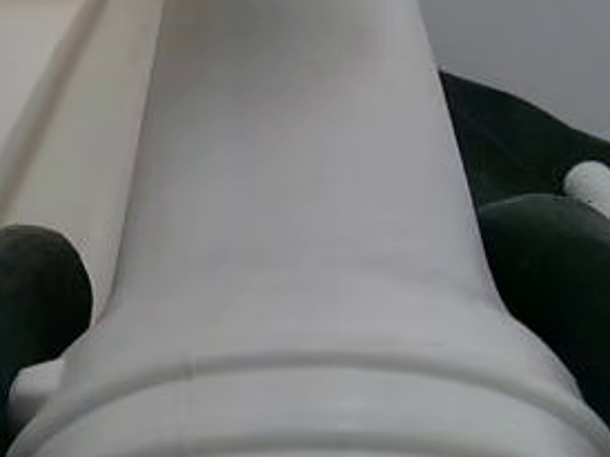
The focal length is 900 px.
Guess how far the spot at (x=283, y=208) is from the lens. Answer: 7.4 centimetres
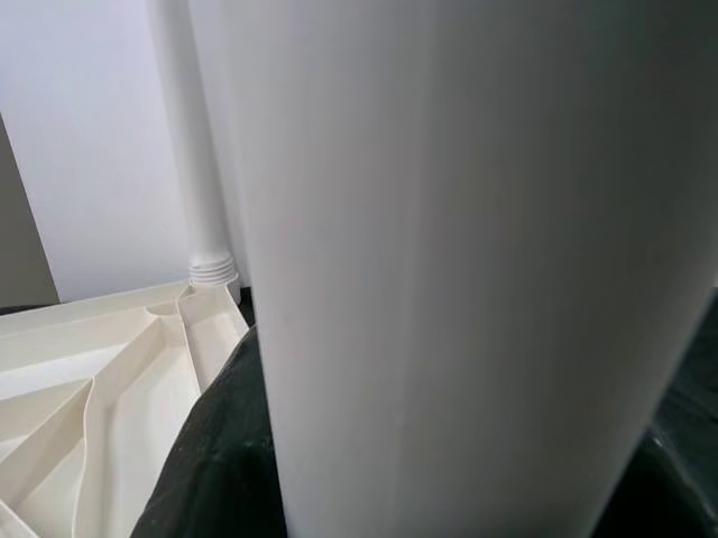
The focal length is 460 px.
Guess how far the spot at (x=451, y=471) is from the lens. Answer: 5.6 centimetres
